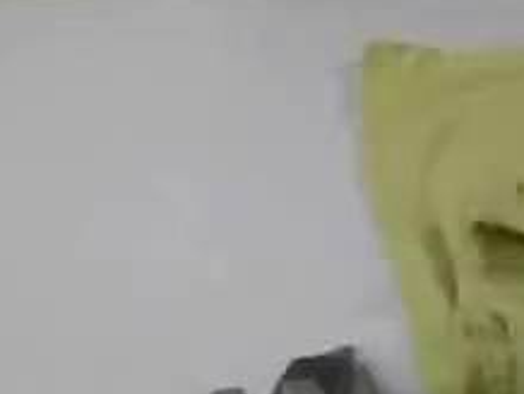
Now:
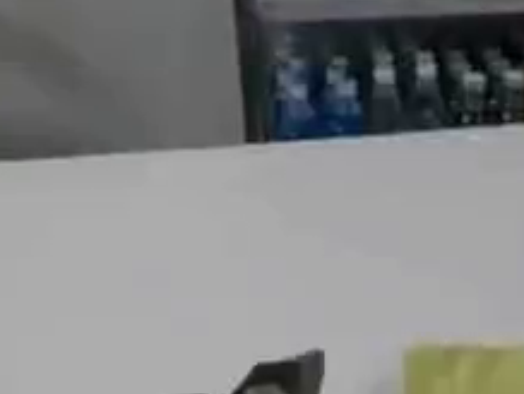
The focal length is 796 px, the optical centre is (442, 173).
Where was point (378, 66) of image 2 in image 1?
out of view
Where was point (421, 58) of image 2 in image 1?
out of view
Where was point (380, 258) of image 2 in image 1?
[344, 77]
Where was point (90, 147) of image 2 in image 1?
hidden
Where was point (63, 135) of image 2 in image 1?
hidden
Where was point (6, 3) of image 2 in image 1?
out of view
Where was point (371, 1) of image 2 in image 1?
out of view
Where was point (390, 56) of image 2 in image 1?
out of view
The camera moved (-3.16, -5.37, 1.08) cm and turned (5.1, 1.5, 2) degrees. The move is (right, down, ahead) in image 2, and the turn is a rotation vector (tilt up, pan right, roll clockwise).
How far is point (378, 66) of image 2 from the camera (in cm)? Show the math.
Match in image 1: out of view, so can't triangulate
Estimated depth ≈ 132.8 cm
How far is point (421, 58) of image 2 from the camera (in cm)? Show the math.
Match in image 1: out of view, so can't triangulate
Estimated depth ≈ 134.9 cm
